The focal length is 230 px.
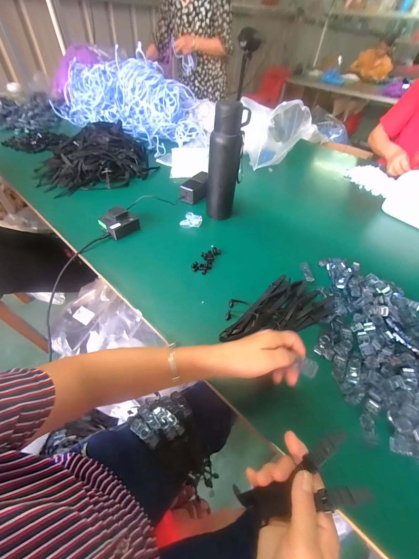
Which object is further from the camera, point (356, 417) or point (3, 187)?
point (3, 187)

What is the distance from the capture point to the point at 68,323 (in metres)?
1.051

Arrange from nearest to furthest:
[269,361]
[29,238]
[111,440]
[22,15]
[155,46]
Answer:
1. [269,361]
2. [111,440]
3. [29,238]
4. [155,46]
5. [22,15]

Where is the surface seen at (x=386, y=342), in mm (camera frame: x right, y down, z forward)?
(322, 115, 420)

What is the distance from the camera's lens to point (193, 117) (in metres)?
1.066

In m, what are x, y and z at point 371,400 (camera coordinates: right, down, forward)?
(0.252, 0.187, 0.358)

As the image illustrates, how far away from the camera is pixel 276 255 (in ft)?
2.674

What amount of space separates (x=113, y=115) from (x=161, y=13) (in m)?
0.976

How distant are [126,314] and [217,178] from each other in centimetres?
80.6

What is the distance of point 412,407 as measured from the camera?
327 mm

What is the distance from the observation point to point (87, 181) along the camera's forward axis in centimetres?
75.7

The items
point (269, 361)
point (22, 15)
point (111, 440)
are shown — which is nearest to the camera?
point (269, 361)

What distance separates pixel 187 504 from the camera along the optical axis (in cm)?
64.0

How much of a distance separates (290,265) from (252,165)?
44.4 cm

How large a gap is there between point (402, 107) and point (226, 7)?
104.3cm

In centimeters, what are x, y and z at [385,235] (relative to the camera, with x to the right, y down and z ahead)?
(59.6, -15.1, 78.3)

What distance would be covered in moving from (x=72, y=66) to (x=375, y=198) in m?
1.555

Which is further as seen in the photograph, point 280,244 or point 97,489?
point 280,244

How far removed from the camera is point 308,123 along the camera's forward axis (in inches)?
35.34

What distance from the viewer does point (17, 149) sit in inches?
36.99

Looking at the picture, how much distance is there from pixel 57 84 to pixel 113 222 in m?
1.408

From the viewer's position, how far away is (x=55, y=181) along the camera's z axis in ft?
2.461

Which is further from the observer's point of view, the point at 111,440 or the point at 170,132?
the point at 170,132
